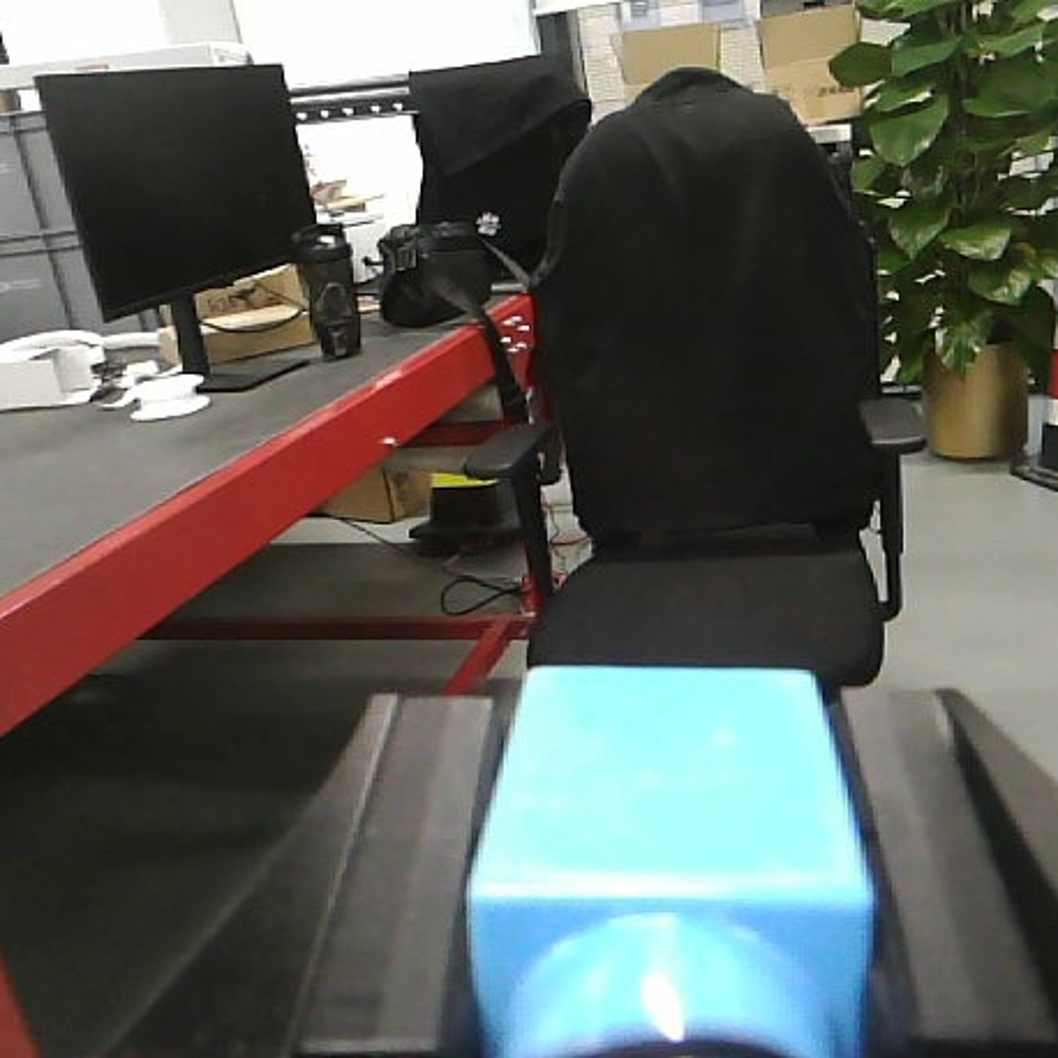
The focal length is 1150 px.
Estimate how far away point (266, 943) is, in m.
0.08
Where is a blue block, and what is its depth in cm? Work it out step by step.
Location: (668, 890)
Opposite edges: (474, 862), (865, 862)
Apparent span = 865 - 474 = 391 px
Physical span ≈ 2.7 cm
Distance = focal length · physical span / apparent span = 1150 · 2.7 / 391 = 7.9 cm
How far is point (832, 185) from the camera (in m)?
1.72
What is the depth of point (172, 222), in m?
1.63
